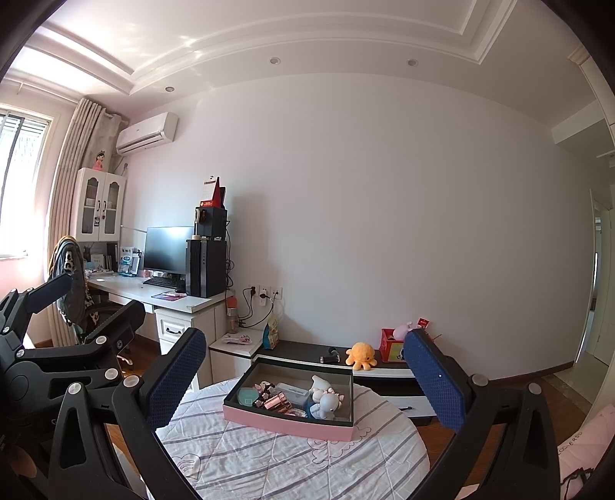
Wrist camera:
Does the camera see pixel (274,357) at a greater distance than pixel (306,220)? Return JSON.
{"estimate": false}
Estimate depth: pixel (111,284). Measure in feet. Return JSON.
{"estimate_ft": 4.8}
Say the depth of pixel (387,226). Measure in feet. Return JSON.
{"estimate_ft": 5.1}
